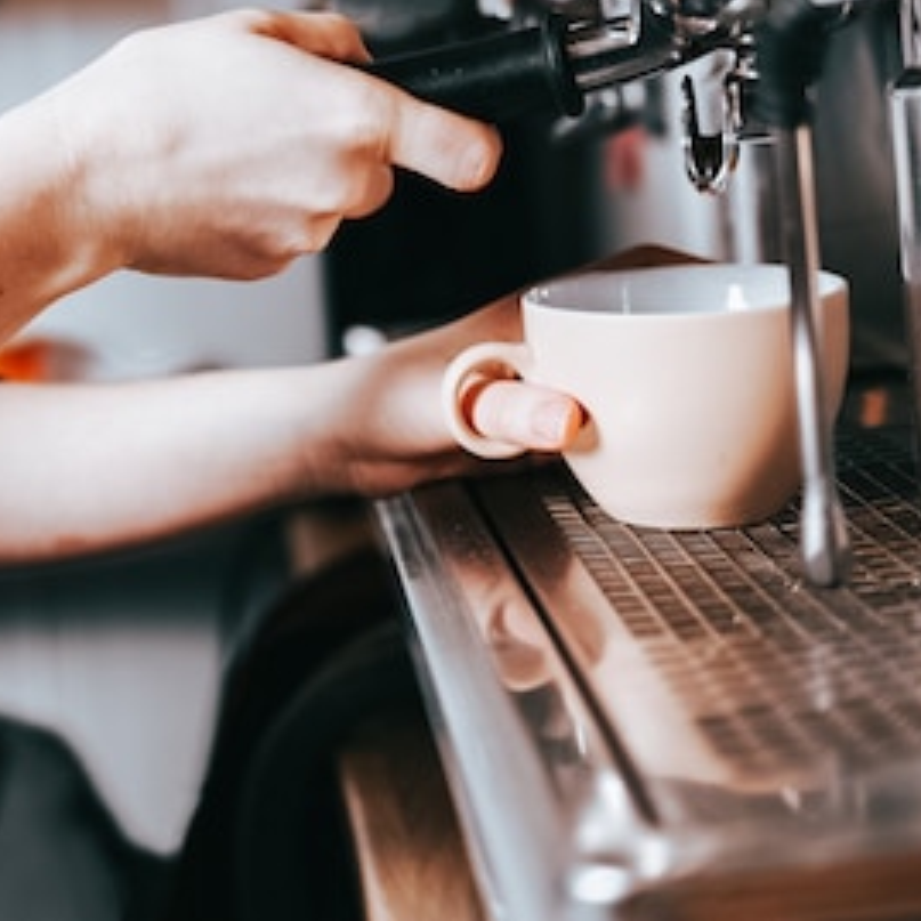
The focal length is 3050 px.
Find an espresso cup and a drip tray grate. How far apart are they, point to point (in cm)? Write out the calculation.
Espresso cup: at (669, 385), depth: about 89.2 cm
Drip tray grate: at (915, 635), depth: about 81.5 cm
Gap in the image plane: about 8.4 cm
Depth gap = 89.2 - 81.5 = 7.7 cm
Distance = sqrt(gap in the image plane^2 + depth gap^2) = sqrt(8.4^2 + 7.7^2) = 11.4 cm
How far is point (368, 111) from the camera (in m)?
0.89
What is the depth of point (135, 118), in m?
0.90
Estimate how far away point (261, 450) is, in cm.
109.8
